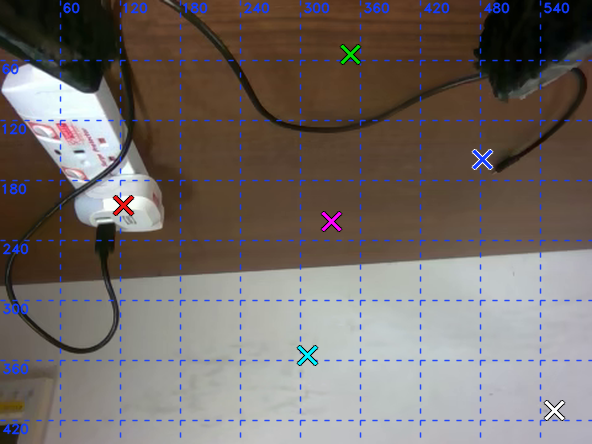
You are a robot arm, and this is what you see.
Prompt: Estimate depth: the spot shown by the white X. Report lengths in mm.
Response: Approx. 539 millimetres.

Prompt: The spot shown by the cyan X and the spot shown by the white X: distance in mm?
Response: Approx. 342 millimetres.

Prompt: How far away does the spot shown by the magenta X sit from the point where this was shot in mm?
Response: Approx. 510 millimetres.

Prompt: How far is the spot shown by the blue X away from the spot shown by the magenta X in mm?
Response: Approx. 188 millimetres.

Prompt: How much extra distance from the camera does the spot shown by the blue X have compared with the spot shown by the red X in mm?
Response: Approx. 74 millimetres.

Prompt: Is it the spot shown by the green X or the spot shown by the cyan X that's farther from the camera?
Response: The spot shown by the cyan X.

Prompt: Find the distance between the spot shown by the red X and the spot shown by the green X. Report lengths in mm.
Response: Approx. 224 millimetres.

